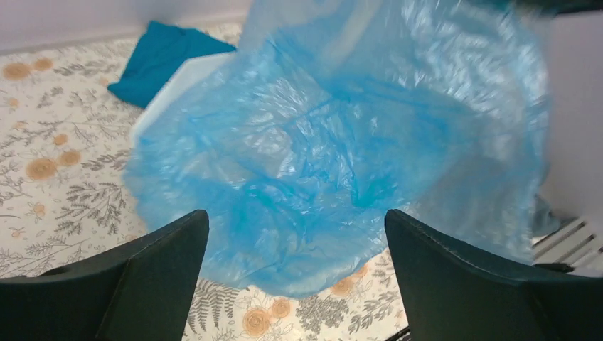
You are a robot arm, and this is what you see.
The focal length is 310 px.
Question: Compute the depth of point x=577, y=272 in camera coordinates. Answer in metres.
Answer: 0.613 metres.

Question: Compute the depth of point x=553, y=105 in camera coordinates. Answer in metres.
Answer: I'd say 0.641 metres.

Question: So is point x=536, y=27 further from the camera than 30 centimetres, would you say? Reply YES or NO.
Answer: NO.

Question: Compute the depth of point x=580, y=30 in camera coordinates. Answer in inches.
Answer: 22.3 inches, roughly.

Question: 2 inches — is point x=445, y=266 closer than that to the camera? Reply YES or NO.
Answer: NO.

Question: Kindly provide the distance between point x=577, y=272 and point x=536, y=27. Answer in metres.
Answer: That's roughly 0.690 metres.

